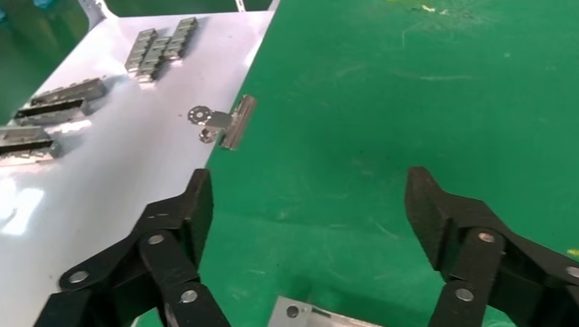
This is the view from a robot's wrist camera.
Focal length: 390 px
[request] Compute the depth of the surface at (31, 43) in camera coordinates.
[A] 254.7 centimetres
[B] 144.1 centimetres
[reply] A
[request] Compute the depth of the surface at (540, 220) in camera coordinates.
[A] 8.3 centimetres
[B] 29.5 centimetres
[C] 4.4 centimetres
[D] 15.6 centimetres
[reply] B
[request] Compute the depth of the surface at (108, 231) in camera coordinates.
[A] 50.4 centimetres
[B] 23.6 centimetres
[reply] A
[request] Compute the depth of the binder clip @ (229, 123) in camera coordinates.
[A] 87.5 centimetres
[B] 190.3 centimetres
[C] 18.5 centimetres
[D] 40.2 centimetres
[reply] D
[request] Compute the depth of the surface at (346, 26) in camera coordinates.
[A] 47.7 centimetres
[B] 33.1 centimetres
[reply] A
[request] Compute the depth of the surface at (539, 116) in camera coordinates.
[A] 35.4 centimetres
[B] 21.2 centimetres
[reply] A
